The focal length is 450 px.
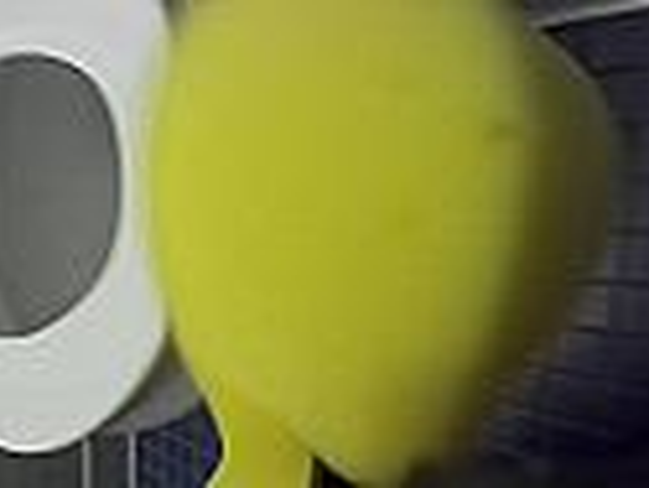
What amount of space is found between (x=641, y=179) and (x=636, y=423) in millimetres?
241

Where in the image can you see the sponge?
(381, 236)

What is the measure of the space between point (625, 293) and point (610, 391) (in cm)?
10.3

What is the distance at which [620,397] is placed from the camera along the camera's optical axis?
18.93 inches

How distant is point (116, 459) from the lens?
981mm

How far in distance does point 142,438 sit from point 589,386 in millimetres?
883

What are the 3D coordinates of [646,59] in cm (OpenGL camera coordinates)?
(30.2, 17.4, -45.5)

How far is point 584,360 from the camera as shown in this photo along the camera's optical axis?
0.495 m

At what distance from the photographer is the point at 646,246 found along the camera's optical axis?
0.463 m

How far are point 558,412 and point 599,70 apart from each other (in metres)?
0.358

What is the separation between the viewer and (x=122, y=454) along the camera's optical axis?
0.993 metres

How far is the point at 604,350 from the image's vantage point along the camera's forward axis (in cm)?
48.5

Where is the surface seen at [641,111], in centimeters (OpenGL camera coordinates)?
(30.0, 12.6, -45.9)

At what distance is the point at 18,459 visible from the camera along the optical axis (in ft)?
2.648

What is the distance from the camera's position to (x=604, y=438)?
49.0 cm
